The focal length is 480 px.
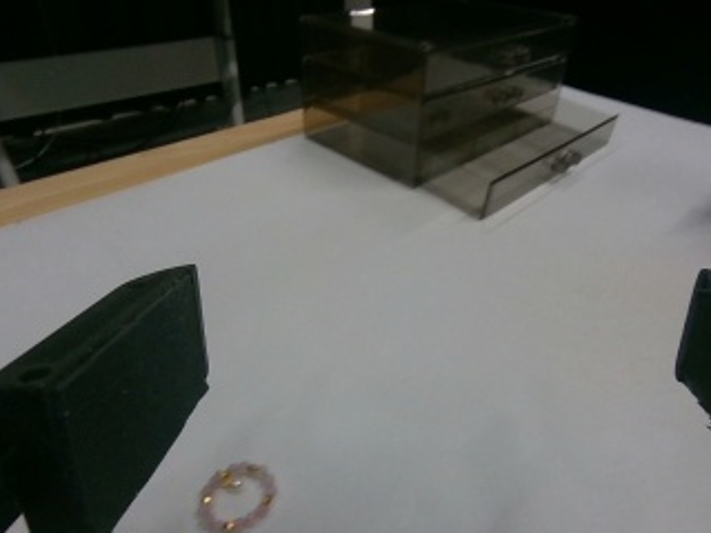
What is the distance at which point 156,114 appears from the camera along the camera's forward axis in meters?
1.927

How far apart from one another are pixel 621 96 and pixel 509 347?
0.565m

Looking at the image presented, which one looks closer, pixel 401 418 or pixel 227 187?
pixel 401 418

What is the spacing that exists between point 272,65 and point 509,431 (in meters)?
2.134

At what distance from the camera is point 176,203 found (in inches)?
13.58

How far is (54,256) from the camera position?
29.2cm

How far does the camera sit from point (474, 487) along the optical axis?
18.3 cm

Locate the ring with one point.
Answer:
[236,496]

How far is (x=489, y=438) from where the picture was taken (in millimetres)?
200

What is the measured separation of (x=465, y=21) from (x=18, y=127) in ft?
5.644

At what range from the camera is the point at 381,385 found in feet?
0.727

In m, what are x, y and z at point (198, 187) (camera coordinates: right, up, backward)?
(-0.115, 0.058, -0.366)

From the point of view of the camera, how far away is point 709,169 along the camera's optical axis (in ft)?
1.389

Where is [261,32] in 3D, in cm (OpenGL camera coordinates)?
(-37.9, 95.1, -197.6)

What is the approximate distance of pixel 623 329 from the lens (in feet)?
0.834

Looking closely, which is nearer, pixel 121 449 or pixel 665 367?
pixel 121 449

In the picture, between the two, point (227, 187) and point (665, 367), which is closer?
point (665, 367)

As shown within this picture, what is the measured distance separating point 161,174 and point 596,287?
13.17 inches
